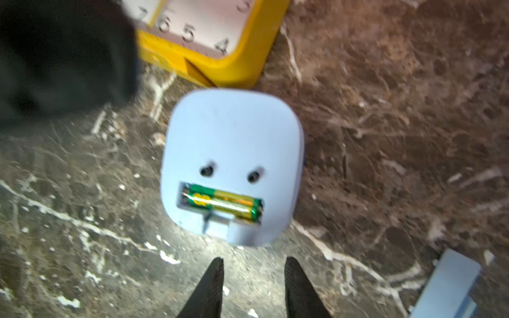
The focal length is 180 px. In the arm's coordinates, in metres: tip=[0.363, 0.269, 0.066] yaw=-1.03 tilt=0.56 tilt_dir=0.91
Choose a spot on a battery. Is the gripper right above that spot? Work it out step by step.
Battery: at (244, 207)
Spot straight below the gripper: (267, 234)
Offset right in the picture ≈ -0.009 m
Offset up in the picture ≈ 0.026 m
Picture right, in the arm's axes = (cos(yaw), sin(yaw)) = (cos(-1.03), sin(-1.03)) = (0.515, -0.857)
Picture up, in the arm's axes = (-sin(yaw), cos(yaw)) = (0.857, 0.515)
Move = offset right * picture right + offset up * picture up = -0.009 * (0.515, -0.857) + 0.026 * (0.857, 0.515) = (0.018, 0.021) m
New position = tip + move = (0.363, 0.269) + (0.018, 0.021) = (0.381, 0.290) m
Length of the move = sqrt(0.018^2 + 0.021^2) = 0.028 m
Lined up (within 0.02 m)? 0.028 >= 0.02, so no
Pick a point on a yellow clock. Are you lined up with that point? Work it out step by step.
Yellow clock: at (209, 40)
Spot straight below the gripper: (267, 234)
Offset right in the picture ≈ -0.035 m
Offset up in the picture ≈ 0.132 m
Picture right, in the arm's axes = (cos(yaw), sin(yaw)) = (cos(-1.03), sin(-1.03)) = (0.515, -0.857)
Picture up, in the arm's axes = (-sin(yaw), cos(yaw)) = (0.857, 0.515)
Move = offset right * picture right + offset up * picture up = -0.035 * (0.515, -0.857) + 0.132 * (0.857, 0.515) = (0.095, 0.098) m
New position = tip + move = (0.363, 0.269) + (0.095, 0.098) = (0.458, 0.367) m
Length of the move = sqrt(0.095^2 + 0.098^2) = 0.136 m
Lined up (within 0.02 m)? 0.136 >= 0.02, so no
